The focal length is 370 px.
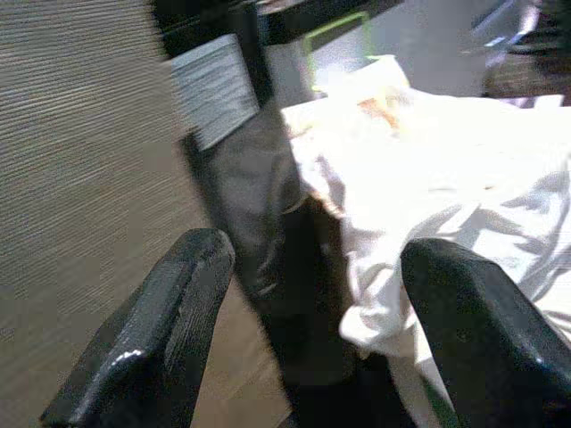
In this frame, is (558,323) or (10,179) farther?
(558,323)

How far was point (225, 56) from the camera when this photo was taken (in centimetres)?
22.7

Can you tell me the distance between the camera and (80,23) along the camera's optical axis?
15.1cm

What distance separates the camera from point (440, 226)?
0.260m

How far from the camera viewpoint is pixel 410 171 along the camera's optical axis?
0.287 metres

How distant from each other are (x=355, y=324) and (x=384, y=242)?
6.8 centimetres

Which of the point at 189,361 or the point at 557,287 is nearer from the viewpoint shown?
the point at 189,361

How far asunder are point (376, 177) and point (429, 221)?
6.0 cm

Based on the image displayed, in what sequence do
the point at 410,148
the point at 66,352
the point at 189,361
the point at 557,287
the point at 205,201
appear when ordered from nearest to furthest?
the point at 189,361 → the point at 66,352 → the point at 205,201 → the point at 557,287 → the point at 410,148

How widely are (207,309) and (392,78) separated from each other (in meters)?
0.648

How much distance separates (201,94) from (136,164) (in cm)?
6.2

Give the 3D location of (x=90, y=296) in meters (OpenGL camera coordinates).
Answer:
(-0.098, -0.040, -0.173)

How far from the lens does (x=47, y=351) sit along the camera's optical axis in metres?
0.163

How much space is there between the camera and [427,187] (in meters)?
0.276

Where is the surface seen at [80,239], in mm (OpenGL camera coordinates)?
(-98, -12, -165)

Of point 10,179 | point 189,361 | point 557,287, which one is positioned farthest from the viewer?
point 557,287

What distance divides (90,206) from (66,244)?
20mm

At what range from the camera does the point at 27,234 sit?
14.9 centimetres

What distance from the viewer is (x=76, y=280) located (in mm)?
167

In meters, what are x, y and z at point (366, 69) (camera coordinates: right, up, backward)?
(0.132, 0.256, -0.634)

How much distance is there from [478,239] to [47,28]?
0.279m

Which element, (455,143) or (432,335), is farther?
(455,143)

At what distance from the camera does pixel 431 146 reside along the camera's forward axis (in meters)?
0.311
